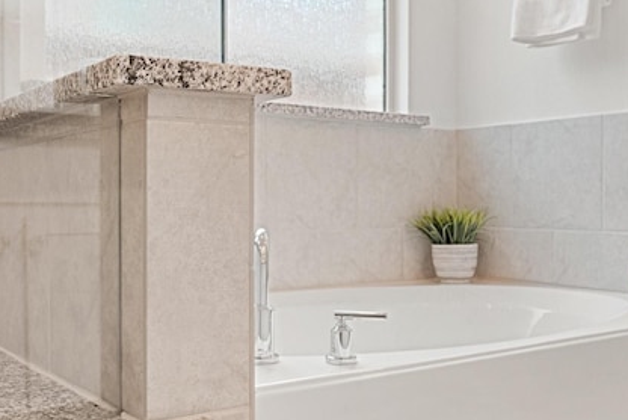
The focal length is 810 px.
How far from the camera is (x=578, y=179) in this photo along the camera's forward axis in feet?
8.54

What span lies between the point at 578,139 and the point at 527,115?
0.24 meters

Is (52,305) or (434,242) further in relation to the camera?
(434,242)

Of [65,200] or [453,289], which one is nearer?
[65,200]

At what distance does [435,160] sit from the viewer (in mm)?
2958

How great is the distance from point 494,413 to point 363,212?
1301 millimetres

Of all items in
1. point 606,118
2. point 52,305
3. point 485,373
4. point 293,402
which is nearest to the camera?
point 52,305

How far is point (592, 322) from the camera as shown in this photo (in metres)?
2.35

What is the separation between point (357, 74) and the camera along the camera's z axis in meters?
2.84

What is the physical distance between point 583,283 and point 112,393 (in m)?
1.97

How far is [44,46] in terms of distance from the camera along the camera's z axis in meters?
1.33

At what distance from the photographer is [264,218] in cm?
251

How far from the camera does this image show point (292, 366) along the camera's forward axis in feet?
4.55

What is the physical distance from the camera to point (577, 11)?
2.41 m

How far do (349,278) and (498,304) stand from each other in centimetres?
49

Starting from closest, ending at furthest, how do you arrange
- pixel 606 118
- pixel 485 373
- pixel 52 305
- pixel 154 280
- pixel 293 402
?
pixel 154 280 < pixel 52 305 < pixel 293 402 < pixel 485 373 < pixel 606 118

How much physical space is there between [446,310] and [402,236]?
356mm

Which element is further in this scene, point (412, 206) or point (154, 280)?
point (412, 206)

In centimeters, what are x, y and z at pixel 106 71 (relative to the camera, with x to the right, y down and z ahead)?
(-22, -15, 87)

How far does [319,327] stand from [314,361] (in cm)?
97

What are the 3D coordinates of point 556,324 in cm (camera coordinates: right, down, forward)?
(73, 34, 244)

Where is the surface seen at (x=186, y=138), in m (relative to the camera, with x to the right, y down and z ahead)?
(-0.14, -0.08, 0.91)

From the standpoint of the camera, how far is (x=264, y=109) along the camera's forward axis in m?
2.50
